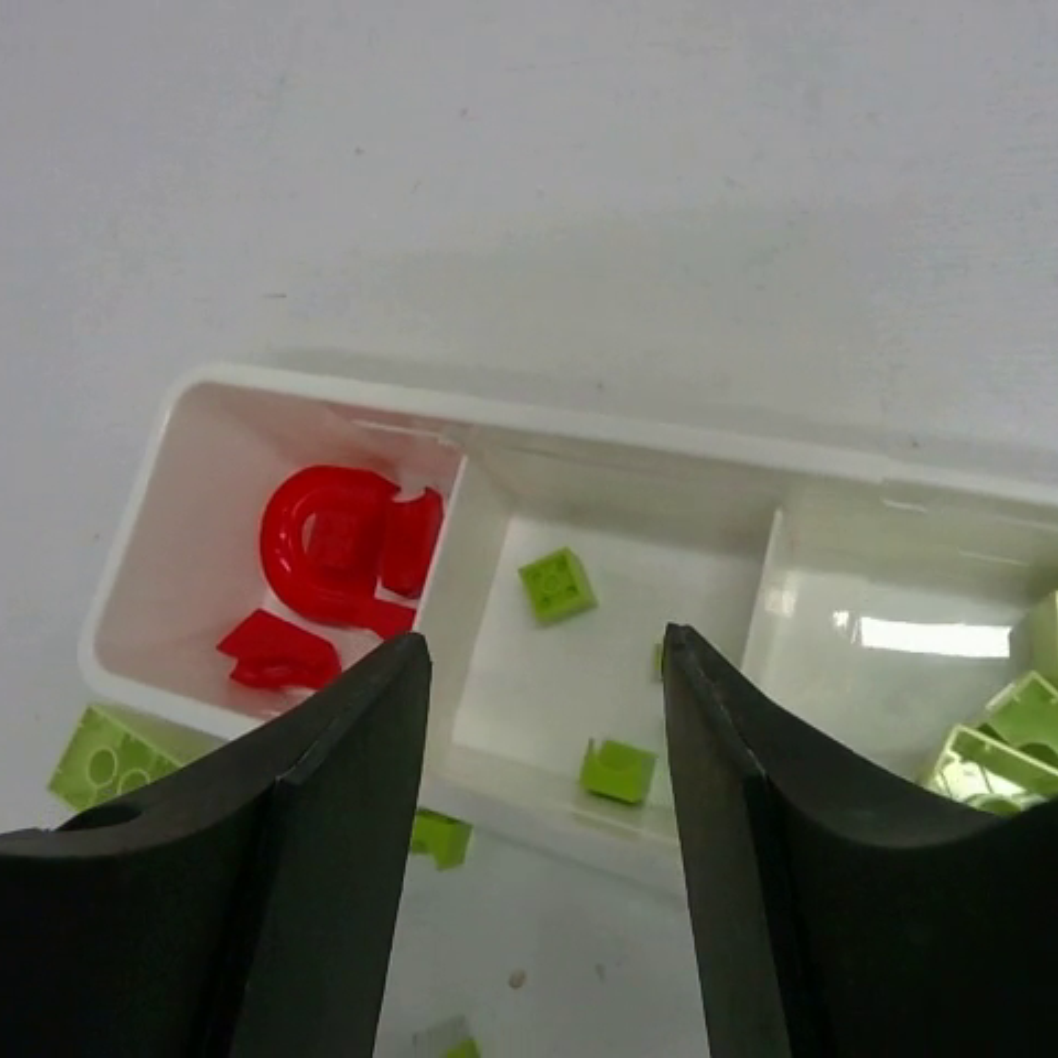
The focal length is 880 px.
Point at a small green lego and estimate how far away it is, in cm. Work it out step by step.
Pixel: (558, 585)
Opposite edges: (544, 555), (569, 616)
Span in the image = sqrt((569 - 544)**2 + (616 - 555)**2) = 66 px
Real span ~ 1.9 cm
Depth = focal length * real span / span in the image = 880 * 1.9 / 66 = 25.3 cm
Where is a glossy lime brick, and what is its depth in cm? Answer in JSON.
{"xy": [1028, 717], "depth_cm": 19.8}
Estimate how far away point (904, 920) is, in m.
0.049
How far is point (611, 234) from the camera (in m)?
0.292
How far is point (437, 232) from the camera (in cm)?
31.5
